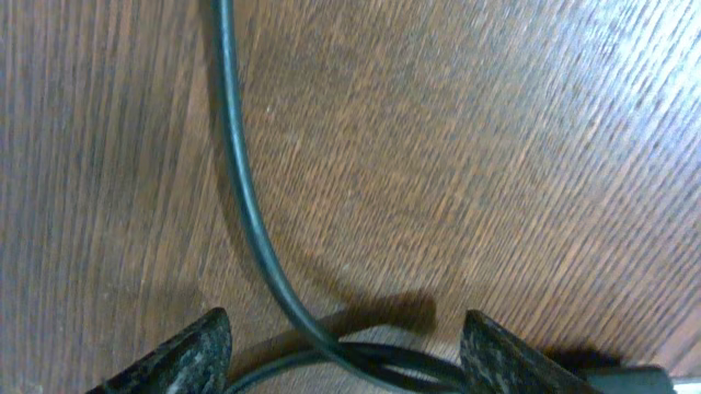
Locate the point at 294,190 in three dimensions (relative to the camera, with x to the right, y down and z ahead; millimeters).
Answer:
(-15, -1, 102)

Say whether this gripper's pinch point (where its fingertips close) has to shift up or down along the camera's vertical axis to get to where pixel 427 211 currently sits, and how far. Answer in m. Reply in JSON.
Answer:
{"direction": "up", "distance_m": 0.030}

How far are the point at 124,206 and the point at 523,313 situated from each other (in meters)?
0.12

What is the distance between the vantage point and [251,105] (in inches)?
3.78

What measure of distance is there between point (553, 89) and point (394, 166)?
4.4cm

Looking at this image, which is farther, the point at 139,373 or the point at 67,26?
the point at 67,26

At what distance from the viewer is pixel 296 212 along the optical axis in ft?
0.34

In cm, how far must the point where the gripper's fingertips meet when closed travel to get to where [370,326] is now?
2.0

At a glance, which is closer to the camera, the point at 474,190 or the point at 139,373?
the point at 139,373

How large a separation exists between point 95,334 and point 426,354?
11.2 centimetres

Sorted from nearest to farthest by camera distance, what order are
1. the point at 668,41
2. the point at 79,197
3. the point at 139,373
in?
1. the point at 139,373
2. the point at 668,41
3. the point at 79,197

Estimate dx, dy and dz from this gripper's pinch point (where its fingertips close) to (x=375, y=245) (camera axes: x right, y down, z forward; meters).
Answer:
(0.008, -0.020, 0.009)

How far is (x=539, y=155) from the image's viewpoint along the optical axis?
0.09 metres

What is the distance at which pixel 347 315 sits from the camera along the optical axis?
4.38 inches

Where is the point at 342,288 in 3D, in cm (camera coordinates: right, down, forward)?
(-0.2, 2.8, 10.9)

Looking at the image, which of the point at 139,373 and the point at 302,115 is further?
the point at 302,115

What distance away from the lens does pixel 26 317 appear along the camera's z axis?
122 millimetres

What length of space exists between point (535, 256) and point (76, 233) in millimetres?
140

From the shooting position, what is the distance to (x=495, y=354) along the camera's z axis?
7.3 cm

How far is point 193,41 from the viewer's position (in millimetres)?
93

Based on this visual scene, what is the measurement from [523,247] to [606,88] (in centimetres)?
4.6

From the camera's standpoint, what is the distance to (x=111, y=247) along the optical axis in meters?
0.11

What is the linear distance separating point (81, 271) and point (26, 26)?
0.07 metres

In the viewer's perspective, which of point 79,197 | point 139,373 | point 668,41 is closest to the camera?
point 139,373

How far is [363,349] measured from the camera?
0.11 m

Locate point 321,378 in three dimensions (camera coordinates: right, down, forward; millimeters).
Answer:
(-9, 61, 119)

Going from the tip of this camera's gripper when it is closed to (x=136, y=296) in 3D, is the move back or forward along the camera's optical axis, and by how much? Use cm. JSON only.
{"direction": "forward", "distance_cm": 2.1}
